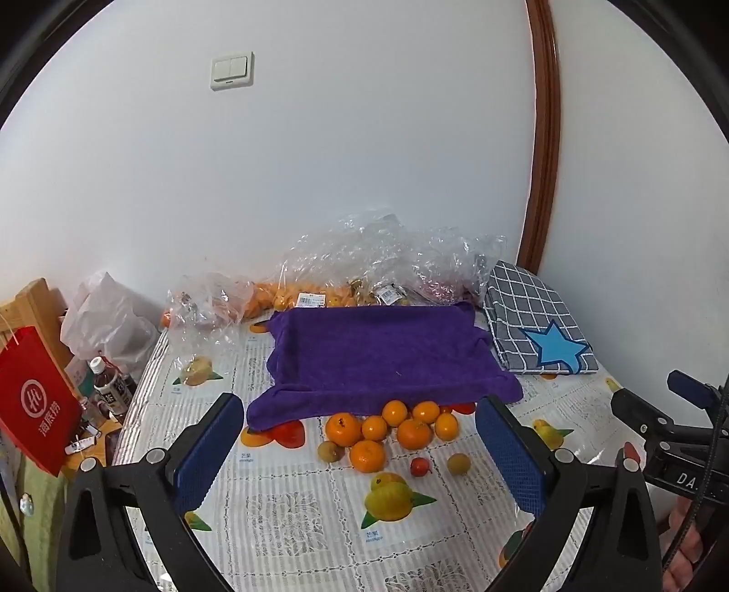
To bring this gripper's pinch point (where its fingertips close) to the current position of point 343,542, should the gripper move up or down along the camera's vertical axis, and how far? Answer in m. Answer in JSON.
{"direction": "down", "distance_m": 0.188}

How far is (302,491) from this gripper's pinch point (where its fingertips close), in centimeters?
21.3

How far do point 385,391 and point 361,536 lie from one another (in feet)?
0.600

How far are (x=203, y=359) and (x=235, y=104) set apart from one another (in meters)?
0.505

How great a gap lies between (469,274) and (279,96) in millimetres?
544

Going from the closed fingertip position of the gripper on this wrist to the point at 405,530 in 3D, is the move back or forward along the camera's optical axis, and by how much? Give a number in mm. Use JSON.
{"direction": "forward", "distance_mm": 91}

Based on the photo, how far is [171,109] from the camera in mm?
365

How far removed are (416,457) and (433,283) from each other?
14.88 inches

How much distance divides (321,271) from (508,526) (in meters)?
0.548

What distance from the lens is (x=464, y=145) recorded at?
559 millimetres

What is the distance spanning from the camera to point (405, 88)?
0.462 m

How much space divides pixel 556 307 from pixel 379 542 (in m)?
0.603

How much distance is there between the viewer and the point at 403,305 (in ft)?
1.737

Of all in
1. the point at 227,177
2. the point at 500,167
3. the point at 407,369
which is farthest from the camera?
the point at 500,167

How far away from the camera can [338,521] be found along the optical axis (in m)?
0.229

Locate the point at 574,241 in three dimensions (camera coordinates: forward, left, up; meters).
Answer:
(0.570, -0.577, 0.199)

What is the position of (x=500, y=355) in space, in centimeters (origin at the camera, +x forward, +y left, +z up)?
(44.3, -24.6, -6.9)

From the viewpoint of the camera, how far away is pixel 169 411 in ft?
1.049

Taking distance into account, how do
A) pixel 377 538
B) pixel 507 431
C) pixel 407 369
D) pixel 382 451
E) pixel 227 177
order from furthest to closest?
pixel 227 177 > pixel 407 369 > pixel 382 451 > pixel 377 538 > pixel 507 431

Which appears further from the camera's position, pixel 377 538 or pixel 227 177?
pixel 227 177

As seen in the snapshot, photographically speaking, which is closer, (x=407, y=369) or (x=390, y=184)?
(x=407, y=369)

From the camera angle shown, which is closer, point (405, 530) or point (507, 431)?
point (507, 431)

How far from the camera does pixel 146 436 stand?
0.277 metres

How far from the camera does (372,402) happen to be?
0.346 m

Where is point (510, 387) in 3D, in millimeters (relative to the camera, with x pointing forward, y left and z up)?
(363, -223, -106)

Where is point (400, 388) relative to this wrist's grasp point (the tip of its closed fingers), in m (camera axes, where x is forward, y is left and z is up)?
(0.221, -0.052, -0.059)

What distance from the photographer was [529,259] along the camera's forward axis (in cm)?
72.7
